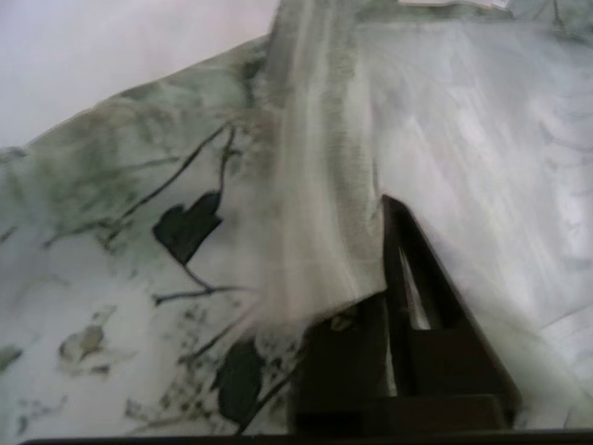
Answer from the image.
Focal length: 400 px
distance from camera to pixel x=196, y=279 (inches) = 5.2
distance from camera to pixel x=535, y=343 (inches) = 5.5
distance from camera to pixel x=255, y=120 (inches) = 5.4
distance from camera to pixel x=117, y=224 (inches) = 5.3
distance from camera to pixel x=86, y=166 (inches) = 5.2
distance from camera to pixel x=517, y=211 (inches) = 6.1
